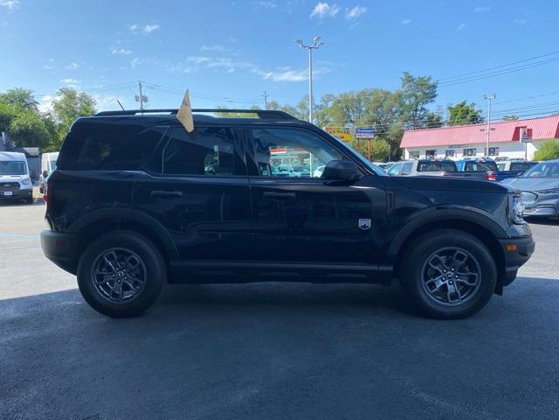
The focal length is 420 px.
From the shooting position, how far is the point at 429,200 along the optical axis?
4086 millimetres

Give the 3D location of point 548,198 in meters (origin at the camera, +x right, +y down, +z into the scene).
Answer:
(6.82, -0.30, 10.62)

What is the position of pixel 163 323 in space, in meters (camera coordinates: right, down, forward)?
(-1.17, 1.15, 4.25)

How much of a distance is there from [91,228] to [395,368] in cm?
322

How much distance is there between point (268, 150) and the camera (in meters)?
4.31

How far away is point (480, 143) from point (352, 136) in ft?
57.5

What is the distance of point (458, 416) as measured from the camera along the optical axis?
264cm

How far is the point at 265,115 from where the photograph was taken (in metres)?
4.50

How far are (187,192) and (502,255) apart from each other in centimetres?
319

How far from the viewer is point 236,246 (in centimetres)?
422

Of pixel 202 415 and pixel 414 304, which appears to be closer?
pixel 202 415

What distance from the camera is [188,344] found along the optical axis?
12.3ft

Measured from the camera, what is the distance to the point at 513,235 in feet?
13.6

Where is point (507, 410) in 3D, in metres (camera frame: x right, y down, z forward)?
(1.46, 1.28, 2.69)

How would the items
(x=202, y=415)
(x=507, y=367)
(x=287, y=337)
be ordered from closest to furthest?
(x=202, y=415) → (x=507, y=367) → (x=287, y=337)

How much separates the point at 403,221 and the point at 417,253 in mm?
338

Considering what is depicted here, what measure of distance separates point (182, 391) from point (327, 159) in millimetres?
2519

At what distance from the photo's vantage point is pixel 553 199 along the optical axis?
34.7 ft

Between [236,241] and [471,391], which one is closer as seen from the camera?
[471,391]

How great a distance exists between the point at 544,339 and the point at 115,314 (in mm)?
4107

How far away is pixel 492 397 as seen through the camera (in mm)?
2842

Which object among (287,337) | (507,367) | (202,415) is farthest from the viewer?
(287,337)

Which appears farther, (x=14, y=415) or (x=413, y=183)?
(x=413, y=183)
